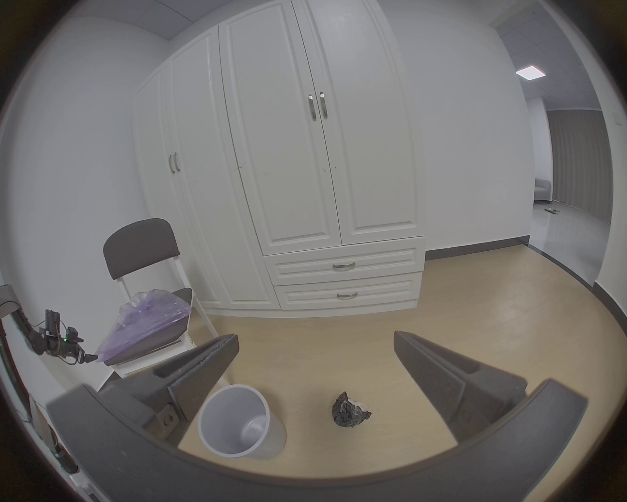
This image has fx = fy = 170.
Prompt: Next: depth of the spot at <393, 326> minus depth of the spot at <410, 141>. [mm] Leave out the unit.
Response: 254

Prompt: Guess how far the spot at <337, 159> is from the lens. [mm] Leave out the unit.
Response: 625

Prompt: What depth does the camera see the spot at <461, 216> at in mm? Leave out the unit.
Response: 1106

